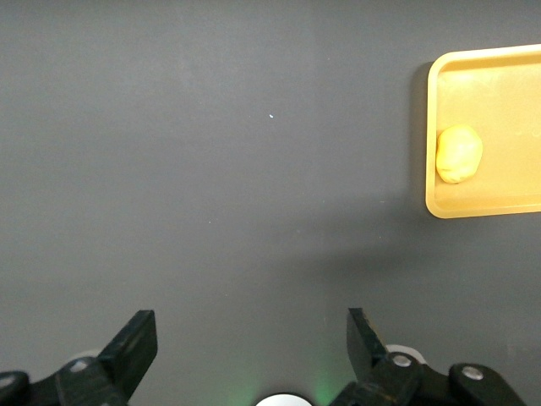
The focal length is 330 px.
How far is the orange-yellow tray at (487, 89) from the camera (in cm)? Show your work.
Real span ≈ 26.3 cm
Edges: (483, 50), (483, 215)
Span in the image = 215 - 50 = 165 px
Distance from the camera = focal length · real span / span in the image = 330 · 26.3 / 165 = 52.6 cm
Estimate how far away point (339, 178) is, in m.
0.570
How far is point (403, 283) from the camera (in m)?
0.610
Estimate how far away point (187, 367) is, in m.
0.656
